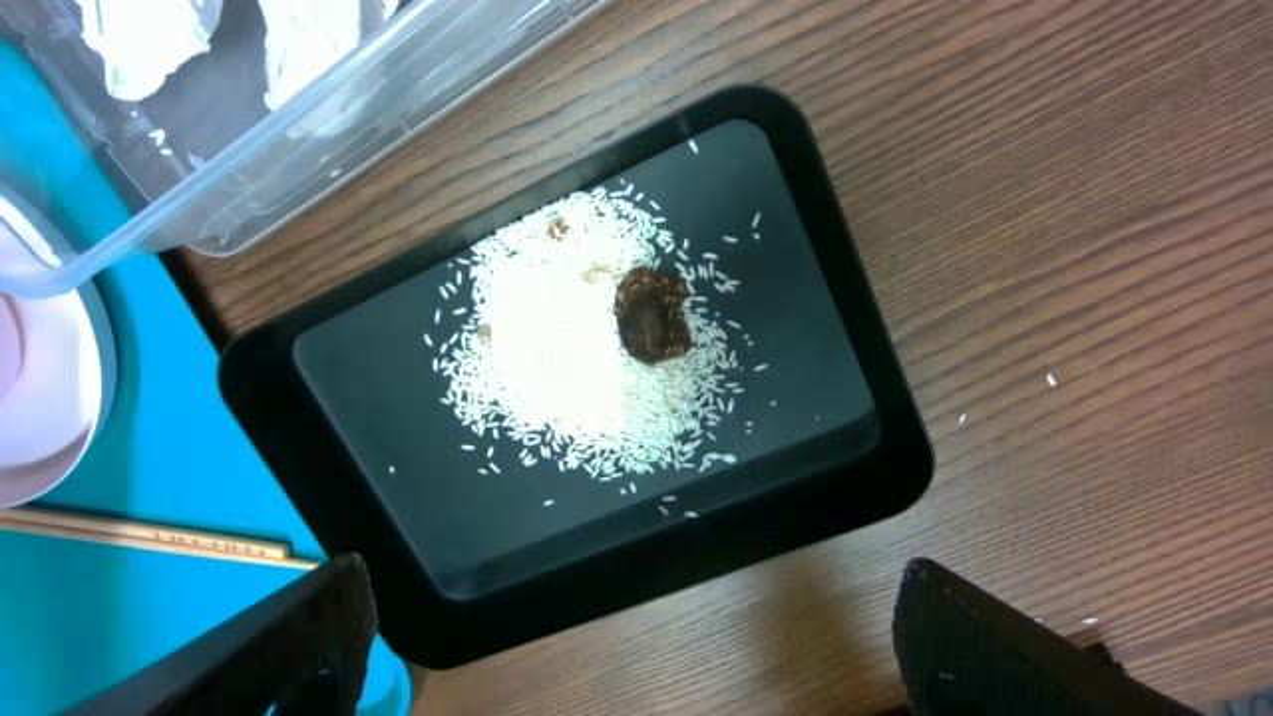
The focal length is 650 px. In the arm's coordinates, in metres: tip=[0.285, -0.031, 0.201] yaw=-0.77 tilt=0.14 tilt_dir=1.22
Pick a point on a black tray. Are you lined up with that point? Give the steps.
Black tray: pixel (498, 567)
Where the gripper would land: (659, 297)
Error right in the image ≈ -0.085 m
Error up in the image ≈ -0.151 m
Image right, in the arm's axes = (cos(yaw), sin(yaw)) = (cos(-0.77), sin(-0.77)) = (0.718, -0.696)
Image up, in the arm's axes = (-sin(yaw), cos(yaw)) = (0.696, 0.718)
Move = error right × image right + error up × image up = -0.085 × (0.718, -0.696) + (-0.151) × (0.696, 0.718) = (-0.166, -0.049) m
New position = tip + move = (0.285, -0.031) + (-0.166, -0.049) = (0.119, -0.080) m
Distance to move = √((-0.166)² + (-0.049)²) = 0.173 m
Lined up (within 0.02 m)? 0.173 ≥ 0.02, so no
